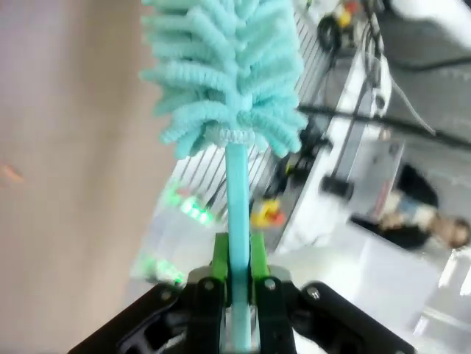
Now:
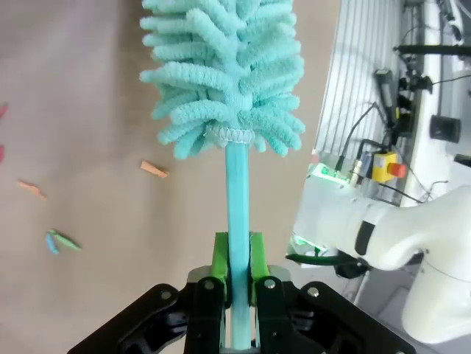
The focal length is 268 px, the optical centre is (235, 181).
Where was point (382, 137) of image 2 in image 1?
[268, 185]
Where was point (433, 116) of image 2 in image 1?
[326, 175]
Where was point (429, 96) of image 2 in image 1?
[325, 157]
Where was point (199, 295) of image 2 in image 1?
on the gripper
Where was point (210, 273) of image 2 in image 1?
on the gripper
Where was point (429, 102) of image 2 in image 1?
[324, 162]
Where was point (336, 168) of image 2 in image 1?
[207, 206]
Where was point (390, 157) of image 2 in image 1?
[270, 205]
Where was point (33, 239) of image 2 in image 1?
out of view
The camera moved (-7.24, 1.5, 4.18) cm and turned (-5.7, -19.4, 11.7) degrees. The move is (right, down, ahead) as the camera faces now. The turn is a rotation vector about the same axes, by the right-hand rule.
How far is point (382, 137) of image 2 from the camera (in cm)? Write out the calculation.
Same point in image 1: (268, 185)
Lens distortion: too large to triangulate
Depth by eye ~ 69.9 cm
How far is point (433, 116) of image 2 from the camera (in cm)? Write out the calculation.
Same point in image 1: (326, 175)
Lens distortion: too large to triangulate
Depth by eye ~ 67.5 cm
